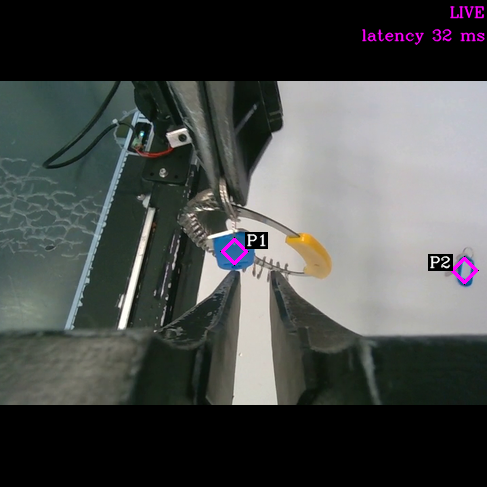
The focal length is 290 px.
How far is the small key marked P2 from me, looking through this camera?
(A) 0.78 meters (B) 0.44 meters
B
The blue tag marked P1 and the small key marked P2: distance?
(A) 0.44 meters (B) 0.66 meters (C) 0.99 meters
A
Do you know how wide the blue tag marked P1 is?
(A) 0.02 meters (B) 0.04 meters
A
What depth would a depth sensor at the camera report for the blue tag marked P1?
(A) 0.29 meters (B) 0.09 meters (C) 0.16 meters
C
